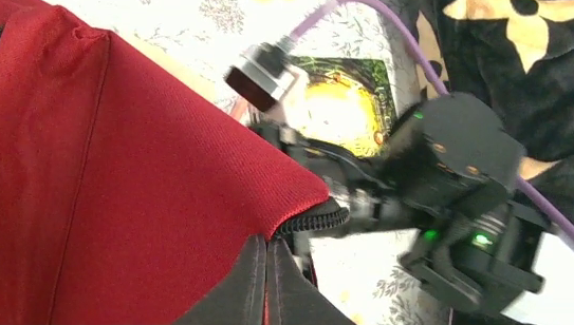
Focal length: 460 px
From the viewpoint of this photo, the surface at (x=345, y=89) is 23in away.
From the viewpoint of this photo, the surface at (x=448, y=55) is 23in away.
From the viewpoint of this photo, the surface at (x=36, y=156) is 10in away.
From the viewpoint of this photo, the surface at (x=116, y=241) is 9in away.
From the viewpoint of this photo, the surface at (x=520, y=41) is 21in away.
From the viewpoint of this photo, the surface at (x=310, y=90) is 21in away.
